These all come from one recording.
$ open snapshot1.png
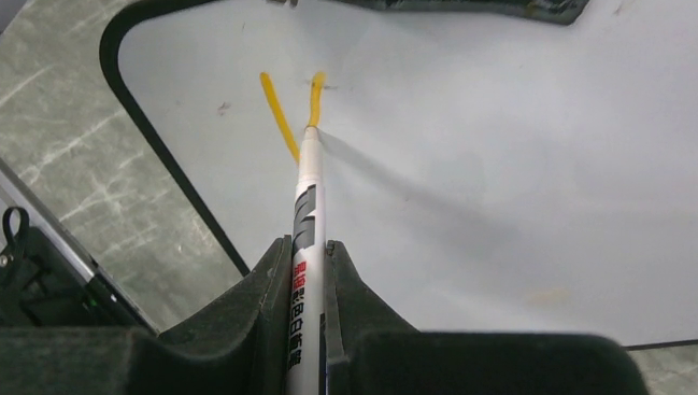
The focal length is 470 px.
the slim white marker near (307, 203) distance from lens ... 146 mm
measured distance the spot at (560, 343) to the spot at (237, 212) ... 173 mm
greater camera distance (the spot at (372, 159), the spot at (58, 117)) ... the spot at (58, 117)
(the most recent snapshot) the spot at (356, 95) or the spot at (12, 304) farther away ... the spot at (12, 304)
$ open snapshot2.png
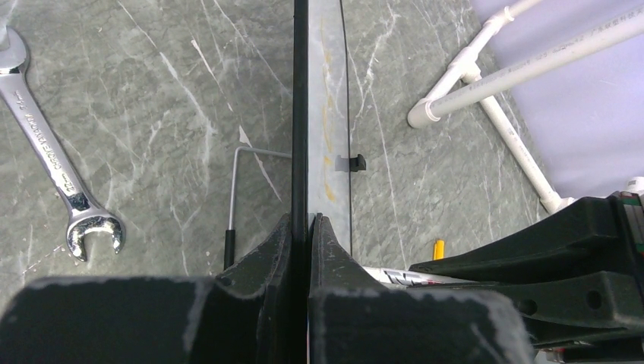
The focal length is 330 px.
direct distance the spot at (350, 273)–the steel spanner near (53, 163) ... 315 mm
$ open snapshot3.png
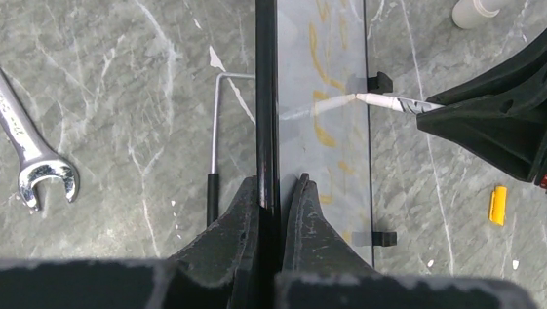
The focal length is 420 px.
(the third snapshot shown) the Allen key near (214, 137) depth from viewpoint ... 390 mm
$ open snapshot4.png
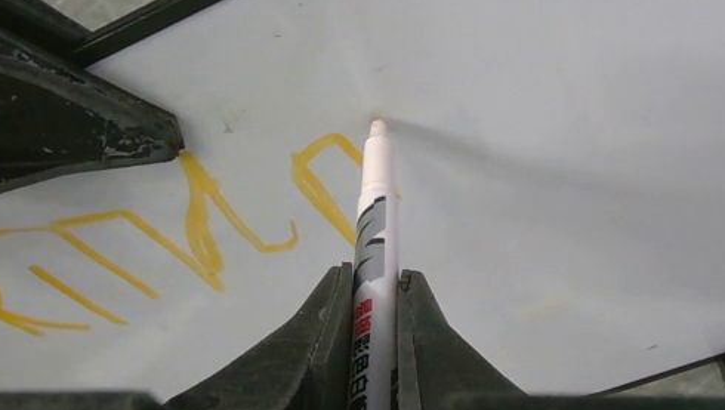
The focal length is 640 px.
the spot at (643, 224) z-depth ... 234 mm
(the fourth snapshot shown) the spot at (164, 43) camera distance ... 158 mm
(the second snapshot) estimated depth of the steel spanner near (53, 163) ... 283 mm
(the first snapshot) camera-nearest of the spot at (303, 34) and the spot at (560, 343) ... the spot at (560, 343)
